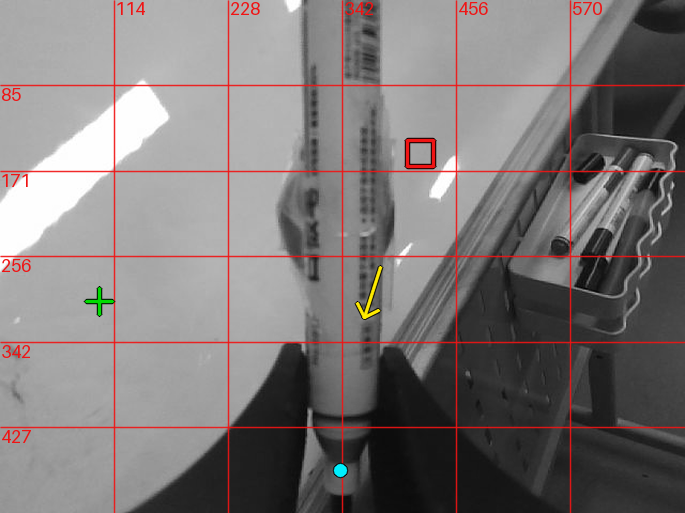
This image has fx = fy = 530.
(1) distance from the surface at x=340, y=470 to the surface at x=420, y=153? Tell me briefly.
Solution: Just about 7.1 in.
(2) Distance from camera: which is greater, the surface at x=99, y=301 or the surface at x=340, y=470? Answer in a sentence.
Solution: It would be the surface at x=99, y=301.
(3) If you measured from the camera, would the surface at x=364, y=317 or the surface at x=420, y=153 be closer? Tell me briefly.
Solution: Going with the surface at x=364, y=317.
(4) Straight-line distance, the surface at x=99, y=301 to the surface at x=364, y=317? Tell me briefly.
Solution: Just about 4.8 in.
